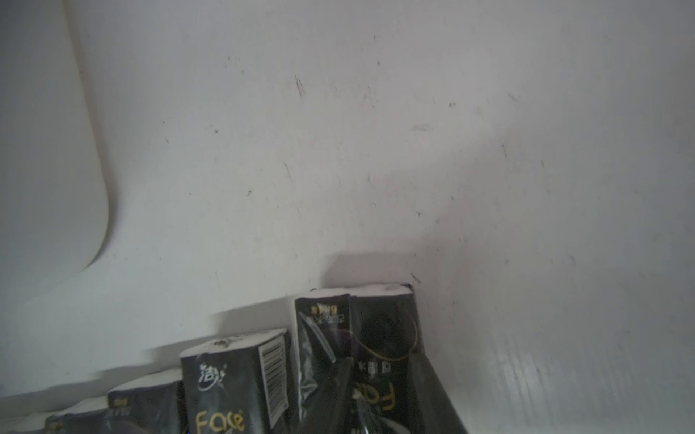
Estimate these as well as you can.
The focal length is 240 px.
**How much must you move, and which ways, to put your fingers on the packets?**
Left 2.1 inches, down 0.1 inches and back 0.2 inches

